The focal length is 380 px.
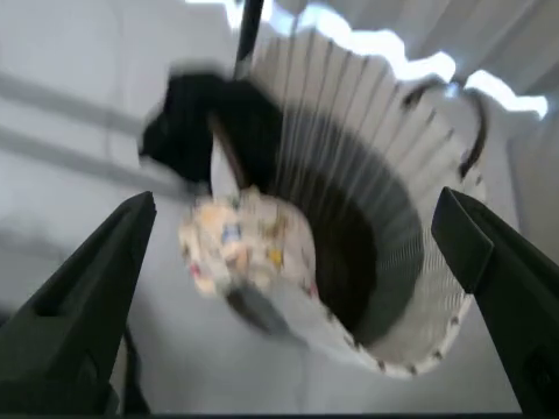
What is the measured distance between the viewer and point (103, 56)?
3.363ft

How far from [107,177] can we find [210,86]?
0.555 metres

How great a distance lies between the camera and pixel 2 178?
81.0cm

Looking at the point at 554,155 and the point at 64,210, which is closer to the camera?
the point at 64,210

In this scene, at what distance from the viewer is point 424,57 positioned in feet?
4.406

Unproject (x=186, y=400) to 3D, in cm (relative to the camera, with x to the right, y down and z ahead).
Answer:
(-18.1, 37.4, 72.6)

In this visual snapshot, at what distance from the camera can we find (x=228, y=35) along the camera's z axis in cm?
117.7

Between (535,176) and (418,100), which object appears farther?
(535,176)

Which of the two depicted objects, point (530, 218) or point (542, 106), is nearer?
point (530, 218)

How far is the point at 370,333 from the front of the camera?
62.3cm

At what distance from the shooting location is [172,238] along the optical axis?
2.806 feet

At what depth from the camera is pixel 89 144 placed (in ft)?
2.945

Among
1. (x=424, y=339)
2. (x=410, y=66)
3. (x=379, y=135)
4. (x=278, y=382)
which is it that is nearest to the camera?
(x=424, y=339)

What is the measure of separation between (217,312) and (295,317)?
37.4 centimetres

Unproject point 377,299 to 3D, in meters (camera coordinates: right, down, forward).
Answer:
(0.180, 0.165, 0.695)

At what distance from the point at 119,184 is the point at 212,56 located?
50.5cm

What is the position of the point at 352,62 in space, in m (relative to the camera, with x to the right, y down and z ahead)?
(0.119, -0.241, 0.620)

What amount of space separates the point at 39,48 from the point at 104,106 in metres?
0.255

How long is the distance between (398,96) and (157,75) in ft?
2.377

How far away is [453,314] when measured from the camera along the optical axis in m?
0.443

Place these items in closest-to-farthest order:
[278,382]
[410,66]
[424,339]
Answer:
[424,339] → [278,382] → [410,66]

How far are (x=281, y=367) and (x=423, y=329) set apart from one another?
399 mm

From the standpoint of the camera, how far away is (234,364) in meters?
0.771
